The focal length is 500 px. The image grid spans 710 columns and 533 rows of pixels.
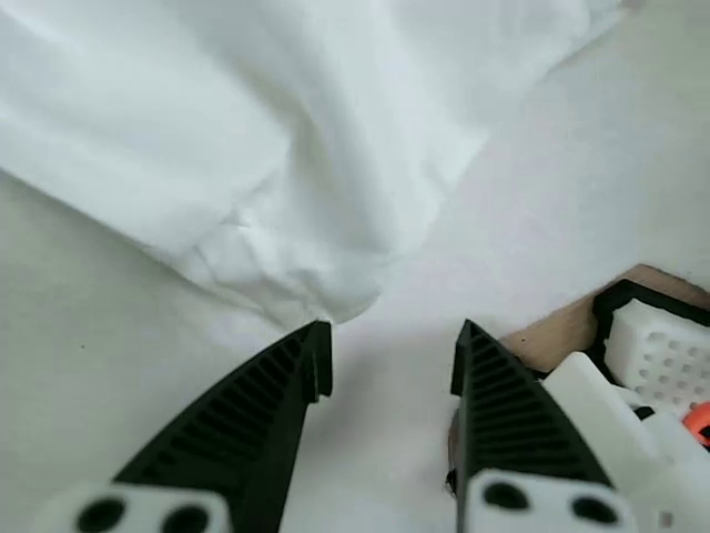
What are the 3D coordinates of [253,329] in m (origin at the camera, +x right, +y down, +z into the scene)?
(-0.037, 0.022, 0.182)

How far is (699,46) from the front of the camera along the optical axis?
0.512 feet

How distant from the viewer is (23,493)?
0.204 meters

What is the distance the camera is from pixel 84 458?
0.199m

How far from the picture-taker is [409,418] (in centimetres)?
21.8

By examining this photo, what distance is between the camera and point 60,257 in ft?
0.515

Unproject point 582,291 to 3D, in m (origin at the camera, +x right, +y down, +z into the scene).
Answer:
(0.090, 0.009, 0.198)

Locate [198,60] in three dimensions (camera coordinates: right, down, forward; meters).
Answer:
(-0.042, -0.056, 0.136)

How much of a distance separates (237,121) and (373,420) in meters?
0.135

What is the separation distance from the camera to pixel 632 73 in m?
0.158

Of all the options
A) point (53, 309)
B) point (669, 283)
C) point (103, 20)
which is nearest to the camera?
point (103, 20)

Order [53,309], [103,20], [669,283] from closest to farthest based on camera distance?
[103,20]
[53,309]
[669,283]

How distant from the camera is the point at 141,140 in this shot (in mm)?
144

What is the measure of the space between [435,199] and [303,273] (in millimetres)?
51

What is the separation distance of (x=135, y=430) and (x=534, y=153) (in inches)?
7.05

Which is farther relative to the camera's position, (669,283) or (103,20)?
(669,283)

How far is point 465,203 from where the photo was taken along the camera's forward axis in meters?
0.170

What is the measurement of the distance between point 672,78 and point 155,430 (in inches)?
8.74

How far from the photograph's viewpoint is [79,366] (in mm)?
178

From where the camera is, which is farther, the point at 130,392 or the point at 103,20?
the point at 130,392

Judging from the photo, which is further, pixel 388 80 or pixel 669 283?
pixel 669 283

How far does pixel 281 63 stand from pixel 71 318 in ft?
0.355

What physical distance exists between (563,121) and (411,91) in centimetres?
5.2
